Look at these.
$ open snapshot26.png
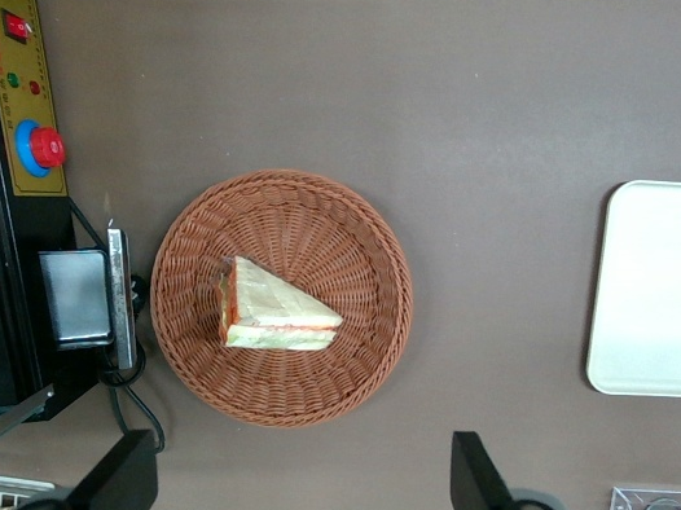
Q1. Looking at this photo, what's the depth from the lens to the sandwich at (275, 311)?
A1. 51.4 cm

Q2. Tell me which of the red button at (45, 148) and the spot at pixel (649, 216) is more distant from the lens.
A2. The spot at pixel (649, 216)

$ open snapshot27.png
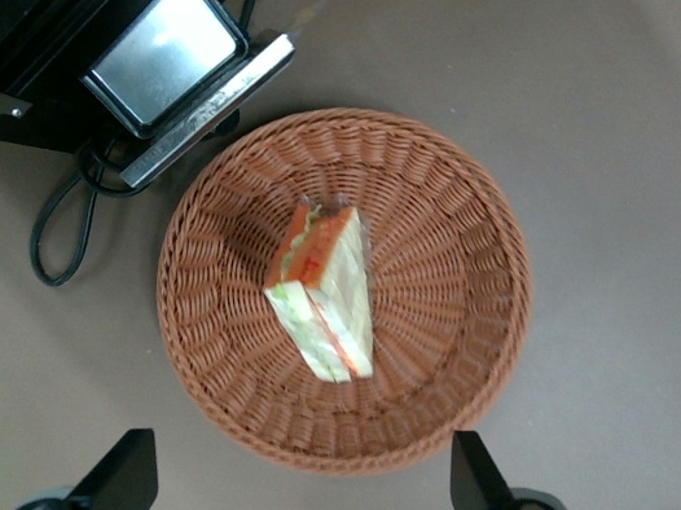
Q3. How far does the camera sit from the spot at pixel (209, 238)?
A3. 41.5 cm

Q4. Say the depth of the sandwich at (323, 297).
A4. 31.8 cm

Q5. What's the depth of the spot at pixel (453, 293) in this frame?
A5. 42.9 cm

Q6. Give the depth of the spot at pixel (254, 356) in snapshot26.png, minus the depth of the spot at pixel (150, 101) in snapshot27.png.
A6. 22.1 cm

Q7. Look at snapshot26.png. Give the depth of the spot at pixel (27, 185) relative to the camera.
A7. 51.0 cm

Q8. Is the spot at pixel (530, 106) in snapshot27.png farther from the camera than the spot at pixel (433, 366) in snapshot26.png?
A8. No

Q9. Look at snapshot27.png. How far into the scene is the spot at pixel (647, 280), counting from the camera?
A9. 44.2 cm

